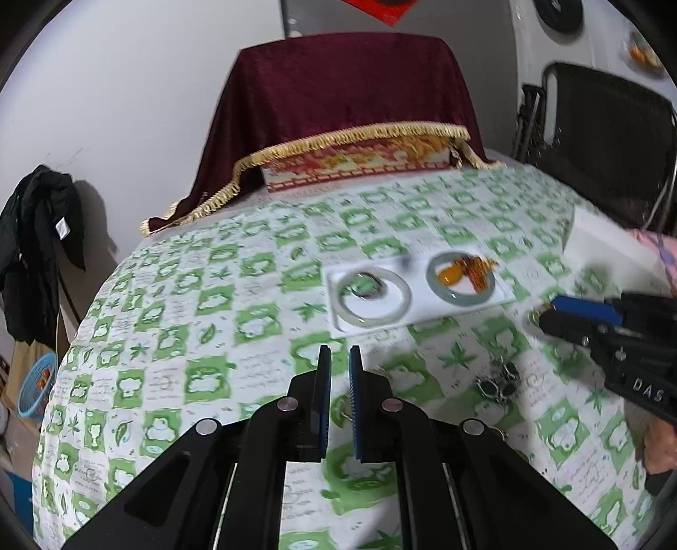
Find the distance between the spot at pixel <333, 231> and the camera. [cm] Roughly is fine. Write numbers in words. Thirty-three centimetres.
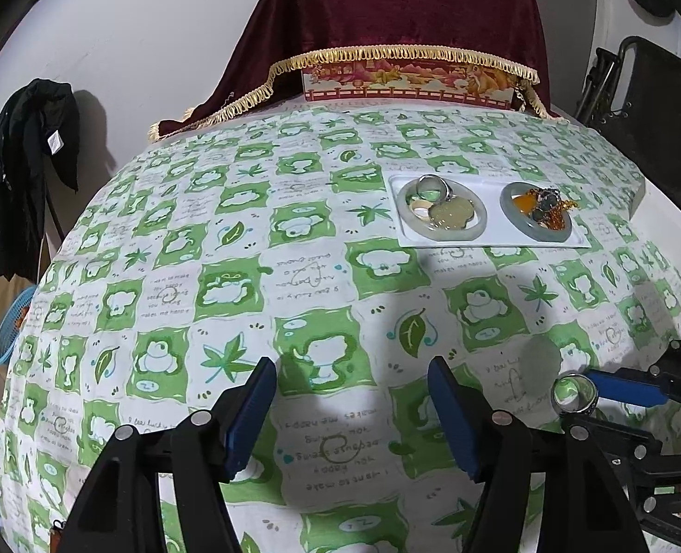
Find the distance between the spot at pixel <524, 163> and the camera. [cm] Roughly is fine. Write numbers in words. Twenty-five centimetres.
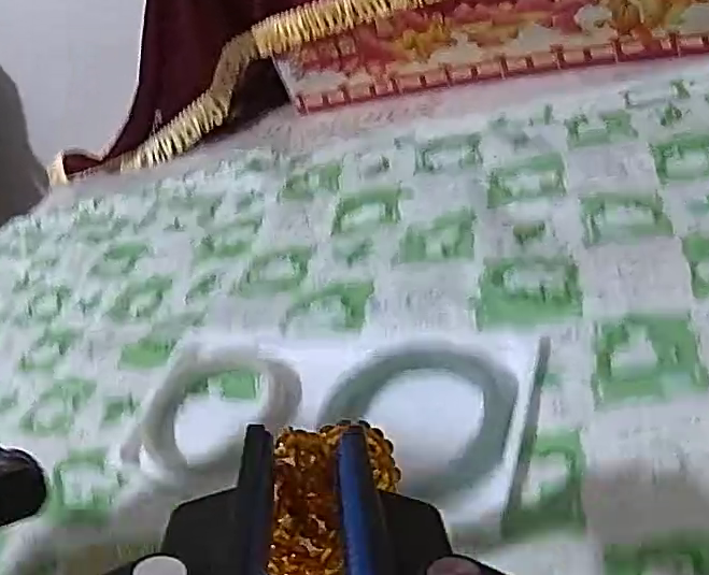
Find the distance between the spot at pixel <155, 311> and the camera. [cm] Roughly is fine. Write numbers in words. Thirty-eight centimetres.
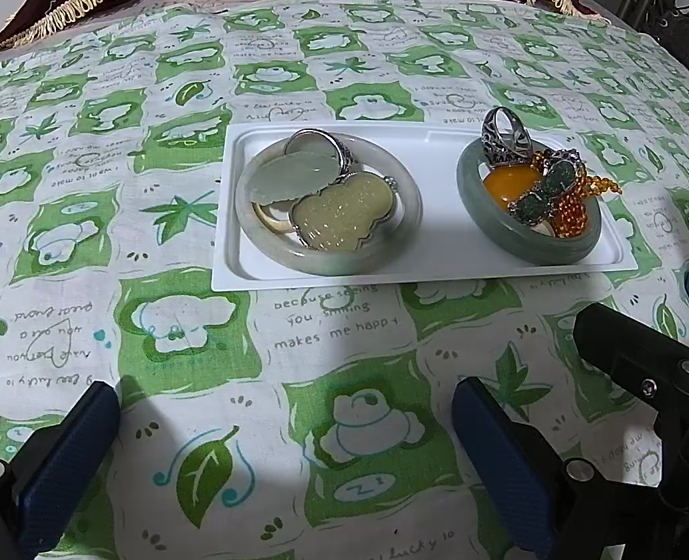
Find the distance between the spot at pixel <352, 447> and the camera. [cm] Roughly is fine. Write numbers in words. Eleven centimetres.
